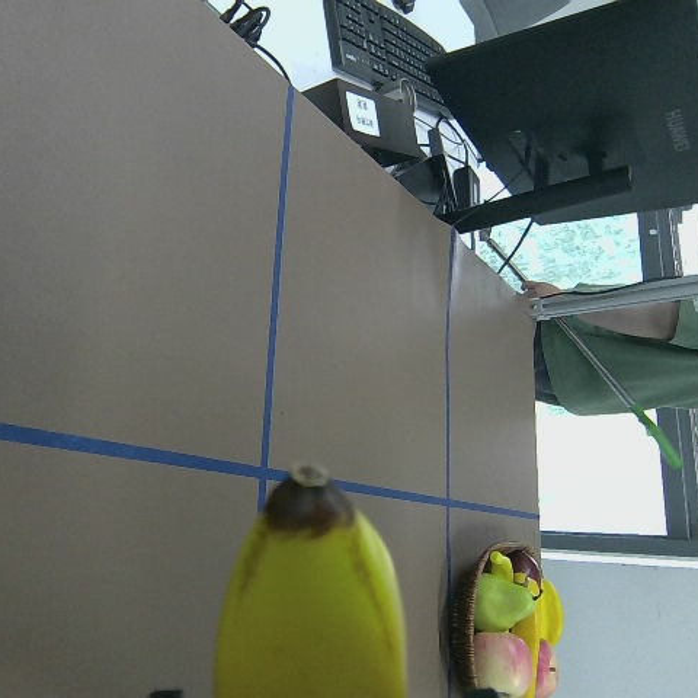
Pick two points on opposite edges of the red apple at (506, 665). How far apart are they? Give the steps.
Real size ≈ 6.9 cm
Edge pixels: (474, 665), (531, 665)
Size in the image = 531 - 474 = 57 px
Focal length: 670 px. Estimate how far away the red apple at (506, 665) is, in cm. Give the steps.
Distance = focal length * real size / size in the image = 670 * 6.9 / 57 = 81.1 cm
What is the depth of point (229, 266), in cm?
58.8
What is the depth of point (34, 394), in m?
0.423
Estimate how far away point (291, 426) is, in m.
0.637
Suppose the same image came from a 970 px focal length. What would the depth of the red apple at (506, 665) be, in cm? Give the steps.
Distance = focal length * real size / size in the image = 970 * 6.9 / 57 = 117.4 cm
